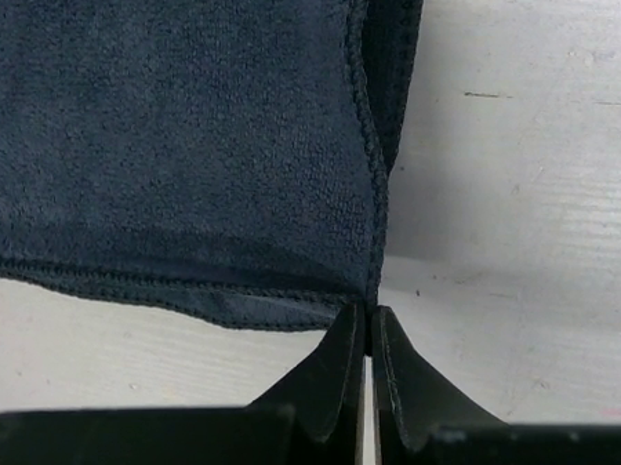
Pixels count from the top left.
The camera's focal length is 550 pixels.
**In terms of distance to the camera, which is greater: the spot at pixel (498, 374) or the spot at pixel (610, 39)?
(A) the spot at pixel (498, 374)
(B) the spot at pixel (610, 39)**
(A) the spot at pixel (498, 374)

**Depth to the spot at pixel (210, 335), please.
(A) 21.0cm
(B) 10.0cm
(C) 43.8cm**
(A) 21.0cm

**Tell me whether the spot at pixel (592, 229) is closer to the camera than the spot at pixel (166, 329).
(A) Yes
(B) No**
(A) Yes

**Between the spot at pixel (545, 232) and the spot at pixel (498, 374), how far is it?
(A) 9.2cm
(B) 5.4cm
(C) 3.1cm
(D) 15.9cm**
(B) 5.4cm

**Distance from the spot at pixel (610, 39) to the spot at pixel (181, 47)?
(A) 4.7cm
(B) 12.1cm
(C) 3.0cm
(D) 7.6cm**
(B) 12.1cm

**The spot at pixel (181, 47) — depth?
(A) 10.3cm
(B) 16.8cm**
(B) 16.8cm

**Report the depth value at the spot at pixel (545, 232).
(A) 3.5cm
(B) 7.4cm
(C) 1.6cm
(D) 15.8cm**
(D) 15.8cm

